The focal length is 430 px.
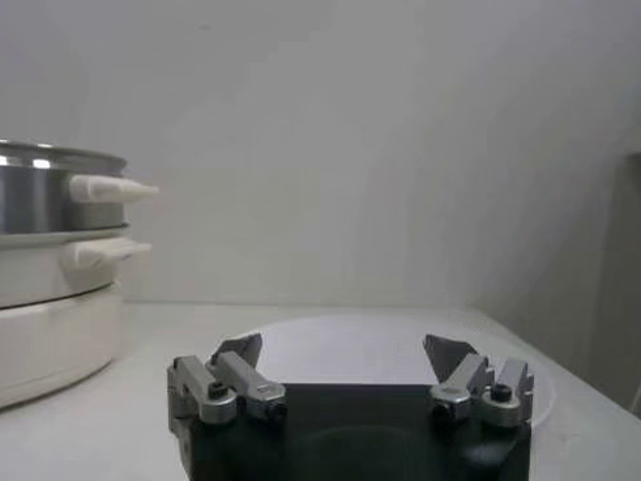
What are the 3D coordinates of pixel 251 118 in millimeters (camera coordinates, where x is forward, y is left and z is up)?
(724, 117, 206)

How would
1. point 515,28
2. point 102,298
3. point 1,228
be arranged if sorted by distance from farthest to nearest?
point 515,28, point 102,298, point 1,228

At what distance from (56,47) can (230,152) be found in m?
0.335

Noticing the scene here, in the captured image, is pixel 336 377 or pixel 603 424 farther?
pixel 336 377

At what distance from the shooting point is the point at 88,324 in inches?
16.04

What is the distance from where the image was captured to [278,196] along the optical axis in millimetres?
737

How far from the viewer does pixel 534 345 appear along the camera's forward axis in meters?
0.770

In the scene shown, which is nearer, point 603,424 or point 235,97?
point 603,424

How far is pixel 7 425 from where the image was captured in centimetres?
34.0

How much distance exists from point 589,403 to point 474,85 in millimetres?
529

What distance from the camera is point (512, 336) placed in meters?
0.598

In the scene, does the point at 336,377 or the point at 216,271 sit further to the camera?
the point at 216,271

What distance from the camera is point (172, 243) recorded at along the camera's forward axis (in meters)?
0.745

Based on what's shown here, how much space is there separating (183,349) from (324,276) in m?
0.298

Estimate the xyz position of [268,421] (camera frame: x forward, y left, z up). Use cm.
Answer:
(14.4, 1.8, -6.1)

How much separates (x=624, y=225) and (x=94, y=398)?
0.848 m

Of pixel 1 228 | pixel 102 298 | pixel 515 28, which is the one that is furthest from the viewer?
pixel 515 28

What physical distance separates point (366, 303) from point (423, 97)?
36.7cm

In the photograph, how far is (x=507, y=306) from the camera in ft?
2.502

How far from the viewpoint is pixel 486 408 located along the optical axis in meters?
0.147

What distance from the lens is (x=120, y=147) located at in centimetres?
72.9

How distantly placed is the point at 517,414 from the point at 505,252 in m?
0.662

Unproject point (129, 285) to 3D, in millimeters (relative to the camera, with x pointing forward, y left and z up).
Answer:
(750, 335, -79)
